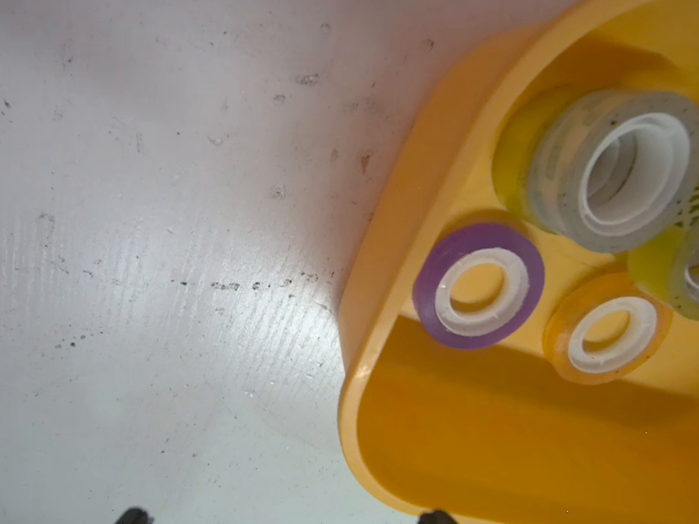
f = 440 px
Need to know if the spot at pixel column 613, row 313 is further from the camera than the spot at pixel column 473, row 505. True or false?

True

What's the depth to the spot at pixel column 520, row 133?

6.6 inches

Please report the distance between the lens and the spot at pixel column 29, row 352.

6.6 inches

in the picture how much farther away the spot at pixel column 338, row 225 is than the spot at pixel column 481, row 126

2.8 inches

For this image, determine the depth of the spot at pixel column 468, row 457.

7.6 inches

